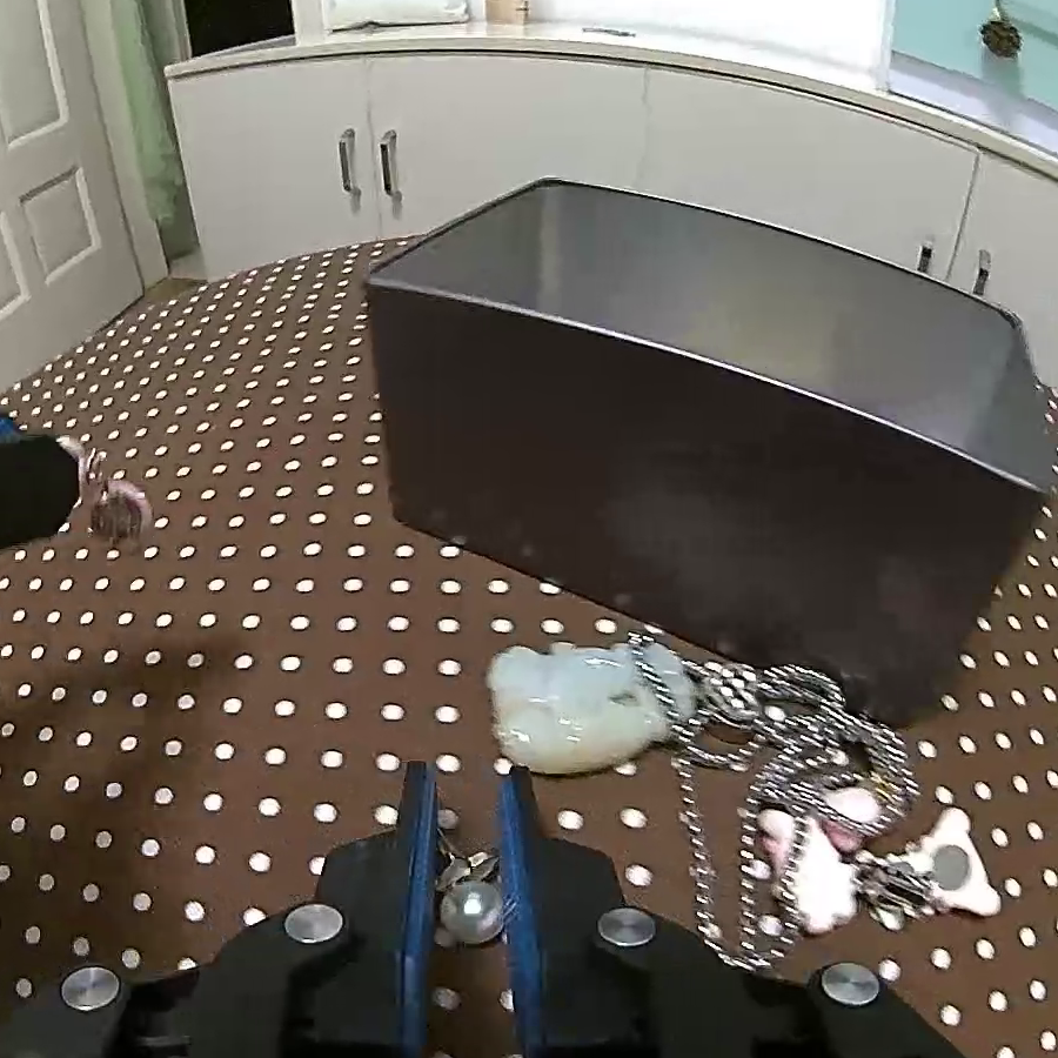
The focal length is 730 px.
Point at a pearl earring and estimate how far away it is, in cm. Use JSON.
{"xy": [471, 909], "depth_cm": 11.8}
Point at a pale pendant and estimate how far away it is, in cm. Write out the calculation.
Location: (577, 712)
Opposite edges: (493, 715), (697, 699)
Size in the image = sqrt((697 - 493)^2 + (715 - 699)^2) = 205 px
True size ≈ 4.2 cm
Depth = focal length * true size / size in the image = 730 * 4.2 / 205 = 15.0 cm
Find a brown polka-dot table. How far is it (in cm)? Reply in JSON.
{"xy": [113, 736], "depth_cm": 14.7}
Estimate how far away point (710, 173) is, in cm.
67.3
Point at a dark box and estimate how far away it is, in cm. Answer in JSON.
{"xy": [701, 477], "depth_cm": 12.7}
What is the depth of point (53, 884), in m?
0.124
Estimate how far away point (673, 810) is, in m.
0.132
